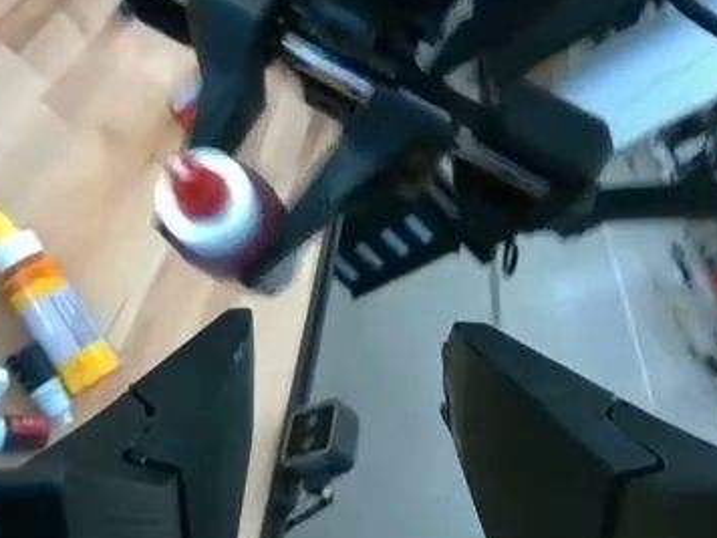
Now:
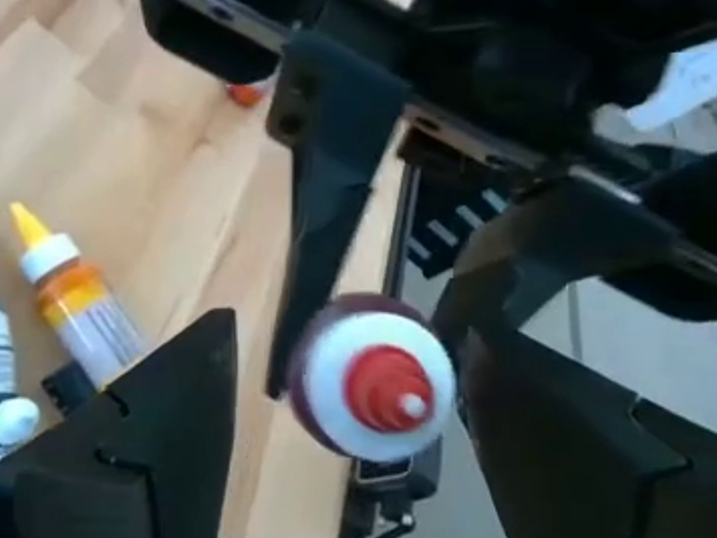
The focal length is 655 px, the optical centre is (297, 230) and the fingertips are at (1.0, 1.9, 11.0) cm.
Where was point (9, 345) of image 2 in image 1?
out of view
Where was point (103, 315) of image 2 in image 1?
[65, 302]
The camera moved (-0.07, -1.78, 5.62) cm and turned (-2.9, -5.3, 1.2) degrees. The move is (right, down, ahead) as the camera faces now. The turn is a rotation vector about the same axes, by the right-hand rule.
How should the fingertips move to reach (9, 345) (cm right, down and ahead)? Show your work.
Same point in image 1: out of view, so can't triangulate
Depth ≈ 29.4 cm
Right of the camera = (x - centre x) × depth / focal length = (9 - 297) × 29.4 / 655 = -12.9 cm
Down from the camera = (y - centre y) × depth / focal length = (345 - 230) × 29.4 / 655 = 5.2 cm
From the fingertips = (right, down, depth) - fingertips = (-12.9, 5.2, 29.4) - (1.0, 1.9, 11.0) = (-13.9, 3.3, 18.4) cm
Would the fingertips close on that exact spot? no
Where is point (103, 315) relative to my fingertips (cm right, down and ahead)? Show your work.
Same point in image 1: (65, 302)
Lens distortion: small
Corrected for the turn = (65, 302) rotated by (2.9, 5.3, -1.2) degrees = (133, 271)
Parallax in y = 271 - 315 = -44 px
Pixels from centre = 271 - 230 = 41 px
Depth = (focal length × move down - pixels from centre × move ahead) / parallax = (655 × (-1.78) - 41 × 5.62) / (-44) = (-1165.9 - 230.42) / (-44) = -1396.32 / (-44) = 31.7 cm
Right of the camera = (x - centre x) × depth / focal length = (103 - 297) × 31.7 / 655 = -9.4 cm
Down from the camera = (y - centre y) × depth / focal length = (315 - 230) × 31.7 / 655 = 4.1 cm
From the fingertips = (right, down, depth) - fingertips = (-9.4, 4.1, 31.7) - (1.0, 1.9, 11.0) = (-10.4, 2.2, 20.7) cm
Would the fingertips close on that exact spot? no
